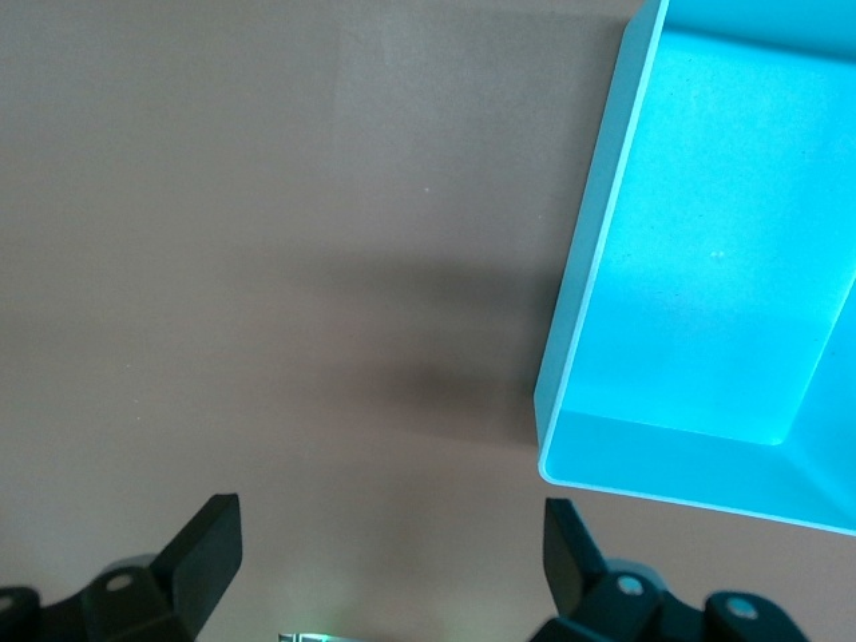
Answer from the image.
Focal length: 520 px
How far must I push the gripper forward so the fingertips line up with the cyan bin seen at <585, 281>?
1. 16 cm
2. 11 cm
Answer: 1
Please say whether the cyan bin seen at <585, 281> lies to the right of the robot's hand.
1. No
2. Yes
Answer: 2
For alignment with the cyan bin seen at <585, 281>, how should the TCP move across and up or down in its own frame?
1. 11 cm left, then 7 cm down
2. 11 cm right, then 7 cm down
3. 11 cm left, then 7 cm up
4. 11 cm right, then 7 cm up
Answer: 4
